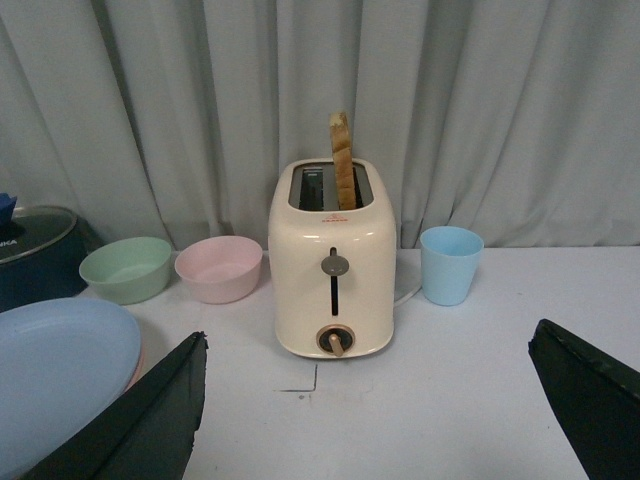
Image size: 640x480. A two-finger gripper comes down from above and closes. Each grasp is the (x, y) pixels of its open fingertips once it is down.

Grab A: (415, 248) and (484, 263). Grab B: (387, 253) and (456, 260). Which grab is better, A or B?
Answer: A

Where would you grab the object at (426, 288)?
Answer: [[411, 251], [485, 266]]

